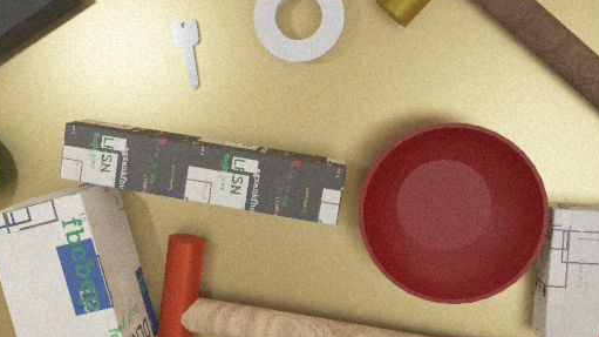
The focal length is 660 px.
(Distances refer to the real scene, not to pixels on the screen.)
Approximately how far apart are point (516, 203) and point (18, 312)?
34.0cm

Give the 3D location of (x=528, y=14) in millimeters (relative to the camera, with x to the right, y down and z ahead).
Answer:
(145, -98, 431)

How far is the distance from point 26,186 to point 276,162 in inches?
7.90

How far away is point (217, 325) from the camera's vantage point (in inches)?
18.46

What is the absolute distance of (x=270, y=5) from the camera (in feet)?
1.452

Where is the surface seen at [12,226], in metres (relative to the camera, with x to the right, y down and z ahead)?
(-0.188, 0.038, 0.416)

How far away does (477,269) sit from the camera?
0.465 m

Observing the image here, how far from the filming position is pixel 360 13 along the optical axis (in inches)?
18.10

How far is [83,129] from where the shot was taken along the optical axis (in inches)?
17.16

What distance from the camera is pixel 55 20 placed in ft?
1.532

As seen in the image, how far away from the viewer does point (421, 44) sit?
0.461m

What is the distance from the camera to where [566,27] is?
0.438 m

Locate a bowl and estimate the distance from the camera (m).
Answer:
[454, 213], 0.473 m

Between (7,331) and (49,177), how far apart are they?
0.422 ft
